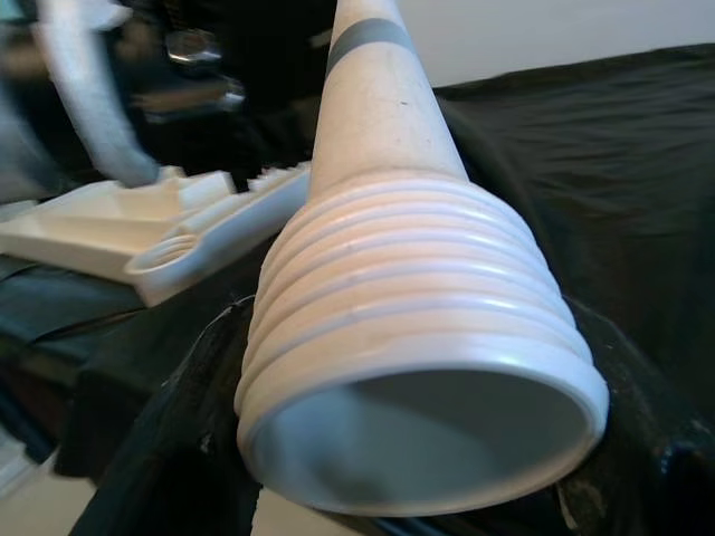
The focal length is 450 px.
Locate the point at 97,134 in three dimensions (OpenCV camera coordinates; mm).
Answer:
(-77, -38, 131)

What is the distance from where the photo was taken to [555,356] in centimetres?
5.4

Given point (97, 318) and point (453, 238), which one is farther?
point (97, 318)

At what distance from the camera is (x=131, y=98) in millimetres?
130

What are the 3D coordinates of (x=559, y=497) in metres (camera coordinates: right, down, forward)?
(0.030, 0.036, 0.067)

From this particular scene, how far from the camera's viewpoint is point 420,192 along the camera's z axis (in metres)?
0.060

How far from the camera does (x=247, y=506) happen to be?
0.212ft

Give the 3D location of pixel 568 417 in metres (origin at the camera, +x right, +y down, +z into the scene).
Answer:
(0.029, 0.021, 0.062)

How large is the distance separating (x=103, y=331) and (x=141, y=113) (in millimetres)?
223

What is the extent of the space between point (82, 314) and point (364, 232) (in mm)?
345

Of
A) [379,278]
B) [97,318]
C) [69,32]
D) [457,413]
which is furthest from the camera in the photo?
[97,318]

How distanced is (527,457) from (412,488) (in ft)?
0.065

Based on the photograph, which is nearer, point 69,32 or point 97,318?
point 69,32

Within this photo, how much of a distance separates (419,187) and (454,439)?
4.3cm

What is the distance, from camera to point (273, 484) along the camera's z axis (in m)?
0.067

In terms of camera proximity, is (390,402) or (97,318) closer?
(390,402)

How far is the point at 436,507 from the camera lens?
0.073 metres

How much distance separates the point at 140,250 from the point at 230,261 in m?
0.074

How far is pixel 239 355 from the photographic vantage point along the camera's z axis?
0.233 ft

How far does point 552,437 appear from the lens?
65 millimetres

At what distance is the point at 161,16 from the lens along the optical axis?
134mm

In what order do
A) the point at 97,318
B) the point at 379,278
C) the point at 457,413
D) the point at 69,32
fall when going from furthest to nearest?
the point at 97,318 > the point at 69,32 > the point at 457,413 > the point at 379,278

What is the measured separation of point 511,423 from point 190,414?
0.048m
